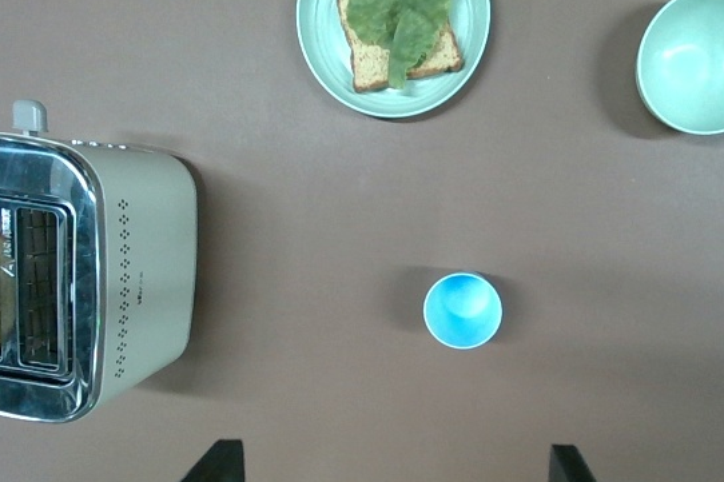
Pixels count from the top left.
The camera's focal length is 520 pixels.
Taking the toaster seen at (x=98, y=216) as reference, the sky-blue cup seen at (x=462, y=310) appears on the right side in the photo.
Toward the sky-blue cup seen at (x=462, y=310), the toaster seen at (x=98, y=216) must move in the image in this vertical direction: down.
